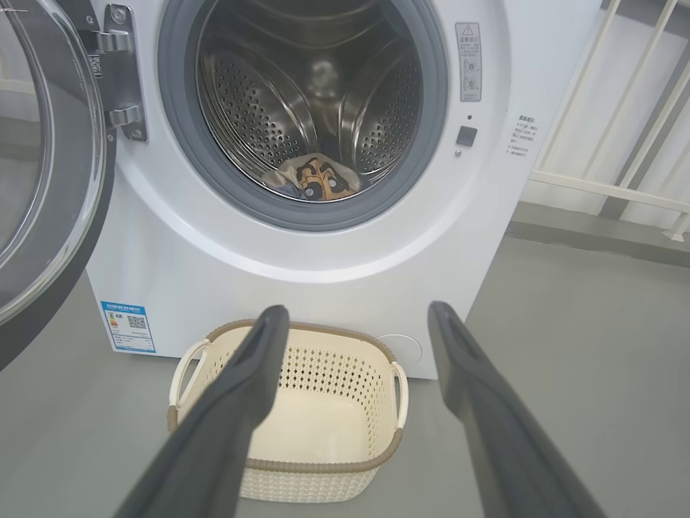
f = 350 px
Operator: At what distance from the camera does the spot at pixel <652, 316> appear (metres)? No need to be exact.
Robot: Seen from the camera, the spot at pixel <652, 316> lies at a depth of 0.95 m.
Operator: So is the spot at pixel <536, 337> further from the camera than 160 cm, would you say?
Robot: no
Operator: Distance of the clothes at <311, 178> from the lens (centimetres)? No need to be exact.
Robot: From the viewpoint of this photo, the clothes at <311, 178> is 62 cm away.
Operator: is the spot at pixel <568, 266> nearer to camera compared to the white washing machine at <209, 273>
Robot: no
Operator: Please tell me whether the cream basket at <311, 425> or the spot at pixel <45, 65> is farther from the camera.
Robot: Of the cream basket at <311, 425> and the spot at pixel <45, 65>, the one with the larger depth is the cream basket at <311, 425>.
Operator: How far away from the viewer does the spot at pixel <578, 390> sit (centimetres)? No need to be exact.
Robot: Seen from the camera, the spot at pixel <578, 390> lies at a depth of 68 cm.
